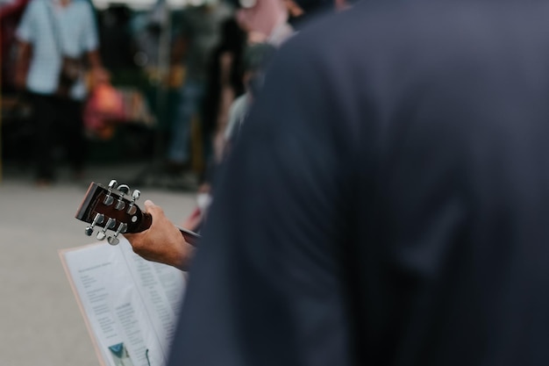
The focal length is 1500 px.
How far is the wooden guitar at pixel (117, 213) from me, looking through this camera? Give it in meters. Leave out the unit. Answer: 2.920
